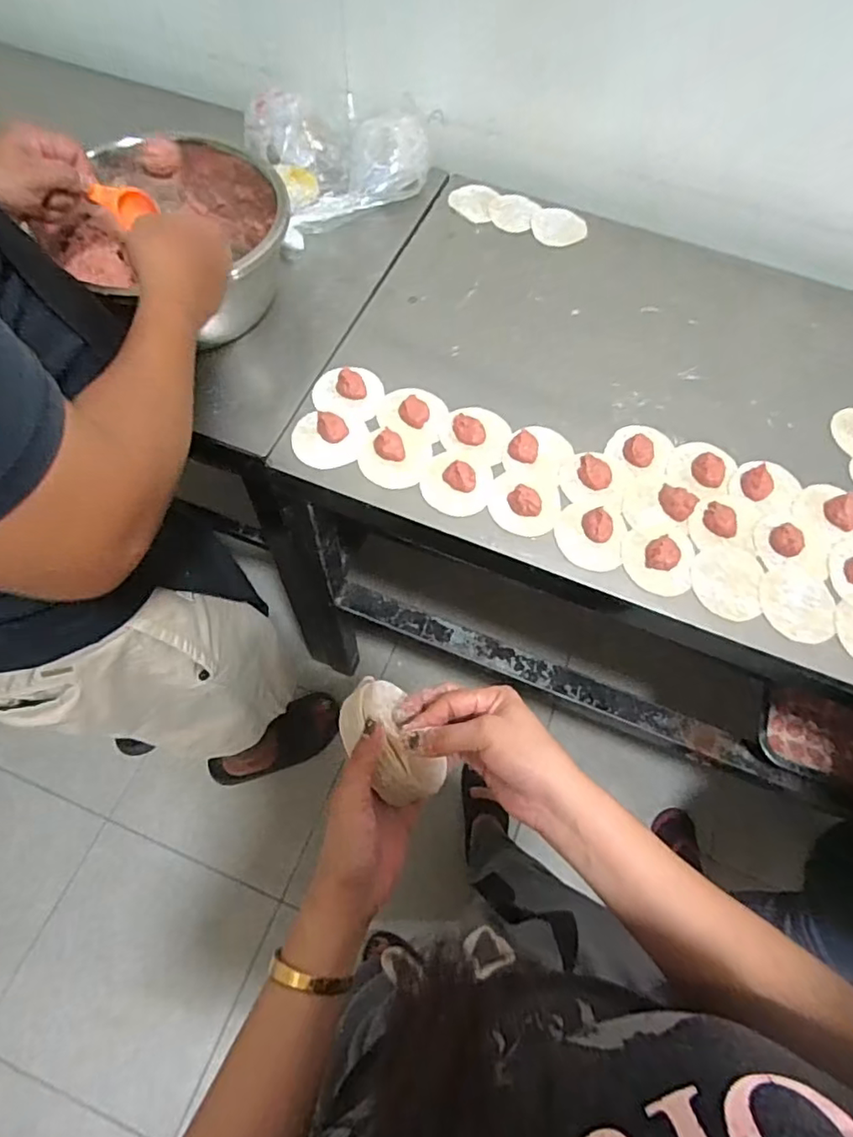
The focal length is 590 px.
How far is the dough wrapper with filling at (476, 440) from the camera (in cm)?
68.6
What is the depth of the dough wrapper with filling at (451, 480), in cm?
65.2
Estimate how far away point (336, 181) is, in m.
0.81
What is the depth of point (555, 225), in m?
0.88
